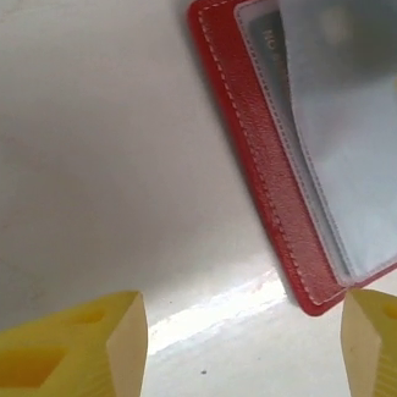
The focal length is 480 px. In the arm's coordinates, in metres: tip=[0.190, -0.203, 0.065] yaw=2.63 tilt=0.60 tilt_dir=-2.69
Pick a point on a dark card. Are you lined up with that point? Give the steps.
Dark card: at (269, 44)
Spot straight below the gripper: (179, 258)
Error right in the picture: about 0.030 m
Error up in the picture: about 0.065 m
Picture right, in the arm's axes = (cos(yaw), sin(yaw)) = (cos(2.63), sin(2.63)) = (-0.872, 0.490)
Picture up, in the arm's axes = (-sin(yaw), cos(yaw)) = (-0.490, -0.872)
Move = error right * picture right + error up * picture up = 0.030 * (-0.872, 0.490) + 0.065 * (-0.490, -0.872) = (-0.058, -0.042) m
Target = tip + move = (0.190, -0.203) + (-0.058, -0.042) = (0.132, -0.245) m
Distance to move = sqrt((-0.058)^2 + (-0.042)^2) = 0.072 m
Lined up (within 0.02 m)? 0.072 >= 0.02, so no
